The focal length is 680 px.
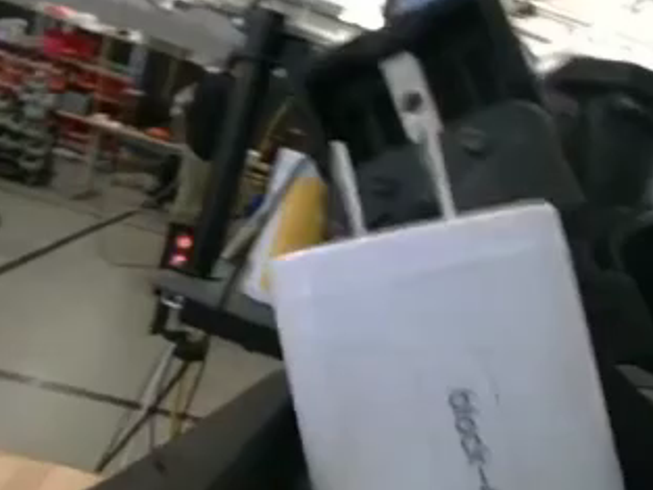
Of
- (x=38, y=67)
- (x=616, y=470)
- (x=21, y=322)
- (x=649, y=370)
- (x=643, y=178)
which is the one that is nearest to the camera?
(x=616, y=470)

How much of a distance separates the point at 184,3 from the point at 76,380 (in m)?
3.102

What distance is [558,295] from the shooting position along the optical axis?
3.35 inches

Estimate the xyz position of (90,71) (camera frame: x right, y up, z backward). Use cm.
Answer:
(-160.1, 118.7, -489.8)

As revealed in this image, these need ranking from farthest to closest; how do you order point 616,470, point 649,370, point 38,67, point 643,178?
point 38,67 > point 643,178 > point 649,370 > point 616,470

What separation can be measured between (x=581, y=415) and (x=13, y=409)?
2.647 m

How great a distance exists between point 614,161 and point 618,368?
14.9 cm

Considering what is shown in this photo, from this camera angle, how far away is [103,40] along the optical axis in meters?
4.878

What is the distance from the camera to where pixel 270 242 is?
0.965m

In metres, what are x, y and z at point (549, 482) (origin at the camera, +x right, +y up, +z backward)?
(0.029, -0.031, -0.084)

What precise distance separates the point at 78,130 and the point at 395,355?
5221 millimetres

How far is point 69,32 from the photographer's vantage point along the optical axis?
15.832 feet

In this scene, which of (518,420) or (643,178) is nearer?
(518,420)

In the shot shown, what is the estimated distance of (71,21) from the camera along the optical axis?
4.812 meters

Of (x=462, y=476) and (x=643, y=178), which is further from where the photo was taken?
(x=643, y=178)

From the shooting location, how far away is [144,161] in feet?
16.706

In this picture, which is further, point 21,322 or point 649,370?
point 21,322

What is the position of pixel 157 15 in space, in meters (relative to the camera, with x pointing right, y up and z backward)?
(-1.153, 1.591, -4.915)

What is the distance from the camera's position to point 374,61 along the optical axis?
0.586 feet

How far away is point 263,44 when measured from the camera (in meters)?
0.969

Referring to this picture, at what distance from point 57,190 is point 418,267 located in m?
5.285

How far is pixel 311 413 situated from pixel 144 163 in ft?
17.072

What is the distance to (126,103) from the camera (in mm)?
4986
